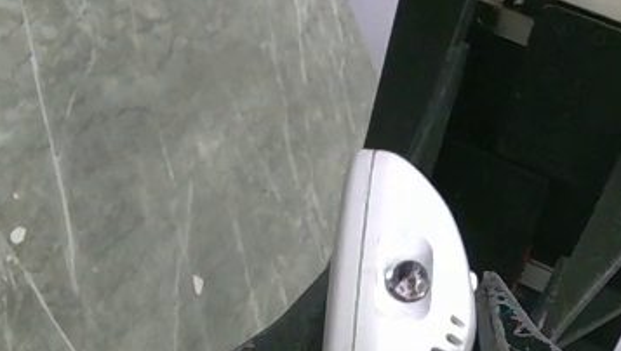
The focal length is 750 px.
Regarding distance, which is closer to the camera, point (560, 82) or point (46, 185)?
point (560, 82)

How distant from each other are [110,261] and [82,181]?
0.117 ft

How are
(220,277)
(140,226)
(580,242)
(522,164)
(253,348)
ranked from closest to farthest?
(253,348) < (580,242) < (522,164) < (140,226) < (220,277)

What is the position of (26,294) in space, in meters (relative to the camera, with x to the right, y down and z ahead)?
(-0.101, 0.044, 0.295)

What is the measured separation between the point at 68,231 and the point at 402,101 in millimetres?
168

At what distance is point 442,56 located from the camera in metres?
0.212

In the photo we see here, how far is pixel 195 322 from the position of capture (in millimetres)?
376

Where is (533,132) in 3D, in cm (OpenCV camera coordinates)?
(6.6, -1.3, 21.6)

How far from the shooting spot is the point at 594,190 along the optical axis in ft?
0.679

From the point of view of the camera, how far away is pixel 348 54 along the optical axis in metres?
0.702

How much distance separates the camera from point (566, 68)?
0.208 metres

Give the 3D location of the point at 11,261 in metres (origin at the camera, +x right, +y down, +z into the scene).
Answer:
(-0.105, 0.031, 0.294)

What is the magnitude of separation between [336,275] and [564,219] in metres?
0.132

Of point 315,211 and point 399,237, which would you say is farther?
point 315,211

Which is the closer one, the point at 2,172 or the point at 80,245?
the point at 2,172

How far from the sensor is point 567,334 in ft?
0.678

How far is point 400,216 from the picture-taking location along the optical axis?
10.6 cm

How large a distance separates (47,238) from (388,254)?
0.237m

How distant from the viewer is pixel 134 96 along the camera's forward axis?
0.391 metres

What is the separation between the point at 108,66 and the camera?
380 mm

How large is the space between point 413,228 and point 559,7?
0.130m

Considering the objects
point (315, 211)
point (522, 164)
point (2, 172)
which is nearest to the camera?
point (522, 164)
